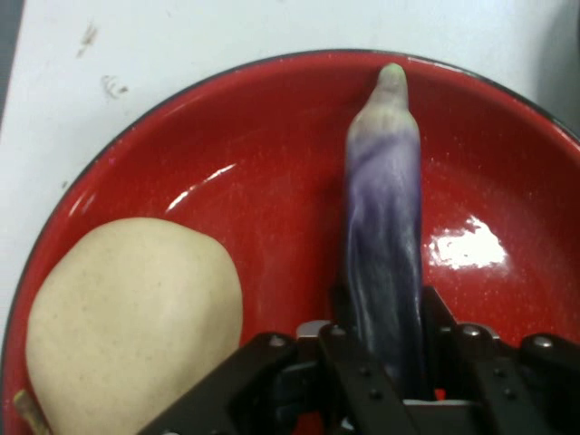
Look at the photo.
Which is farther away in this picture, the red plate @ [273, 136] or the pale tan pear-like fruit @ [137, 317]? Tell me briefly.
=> The red plate lies farther out.
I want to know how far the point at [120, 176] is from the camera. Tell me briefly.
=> About 23.0 centimetres.
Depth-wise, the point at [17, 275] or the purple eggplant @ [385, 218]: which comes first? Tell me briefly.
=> It's the purple eggplant @ [385, 218].
